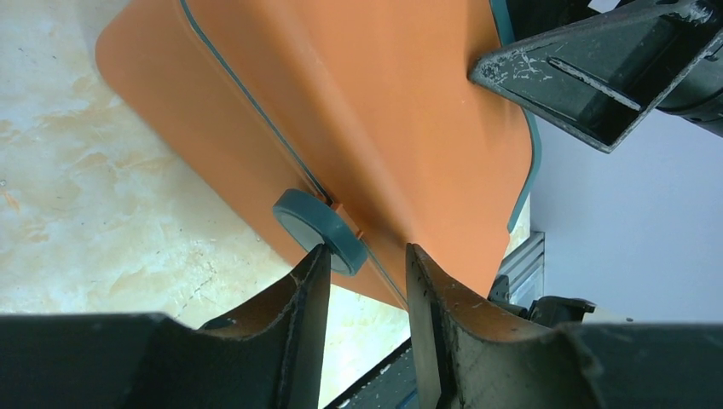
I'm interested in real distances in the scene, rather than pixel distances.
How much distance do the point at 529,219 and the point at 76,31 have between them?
72.3 cm

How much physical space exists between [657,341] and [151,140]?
0.242m

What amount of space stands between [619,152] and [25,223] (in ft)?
2.611

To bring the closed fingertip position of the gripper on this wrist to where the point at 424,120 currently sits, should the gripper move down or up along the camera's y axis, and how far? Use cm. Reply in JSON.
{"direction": "up", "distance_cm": 5.3}

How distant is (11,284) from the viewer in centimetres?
17.4

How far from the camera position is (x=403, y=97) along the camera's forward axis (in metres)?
0.139

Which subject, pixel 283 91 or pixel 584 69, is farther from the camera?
pixel 584 69

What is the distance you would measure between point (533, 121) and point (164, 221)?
9.47 inches

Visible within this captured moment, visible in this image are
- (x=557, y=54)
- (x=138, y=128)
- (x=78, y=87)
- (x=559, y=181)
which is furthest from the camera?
(x=559, y=181)

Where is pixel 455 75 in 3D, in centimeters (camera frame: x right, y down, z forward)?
(3.9, -5.8, 16.4)

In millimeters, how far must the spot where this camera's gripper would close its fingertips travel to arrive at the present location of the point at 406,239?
17

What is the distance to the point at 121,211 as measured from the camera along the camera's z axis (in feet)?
0.674

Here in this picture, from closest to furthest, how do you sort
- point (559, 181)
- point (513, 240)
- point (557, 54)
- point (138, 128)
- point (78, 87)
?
point (557, 54), point (78, 87), point (138, 128), point (513, 240), point (559, 181)

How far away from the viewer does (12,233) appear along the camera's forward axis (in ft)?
0.566

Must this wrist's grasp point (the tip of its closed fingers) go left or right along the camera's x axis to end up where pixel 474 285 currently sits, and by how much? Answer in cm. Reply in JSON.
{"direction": "right", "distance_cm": 5.7}

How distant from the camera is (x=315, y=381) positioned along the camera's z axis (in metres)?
0.099

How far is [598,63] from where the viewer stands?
16.7 cm

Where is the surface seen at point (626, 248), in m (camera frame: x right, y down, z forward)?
(0.490, 0.083, 0.690)

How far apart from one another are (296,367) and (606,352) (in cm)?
5.5

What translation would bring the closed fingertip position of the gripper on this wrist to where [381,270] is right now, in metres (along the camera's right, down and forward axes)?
(0.007, 0.012, 0.028)

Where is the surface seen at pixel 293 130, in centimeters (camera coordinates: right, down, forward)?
(-2.6, -2.6, 13.0)

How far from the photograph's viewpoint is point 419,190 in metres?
0.152

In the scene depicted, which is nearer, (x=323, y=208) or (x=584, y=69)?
(x=323, y=208)

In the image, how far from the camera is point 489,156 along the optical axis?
19.6cm

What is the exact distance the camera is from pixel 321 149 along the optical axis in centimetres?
13.0

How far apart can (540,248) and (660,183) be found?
0.241 m

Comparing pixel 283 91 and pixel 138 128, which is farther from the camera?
pixel 138 128
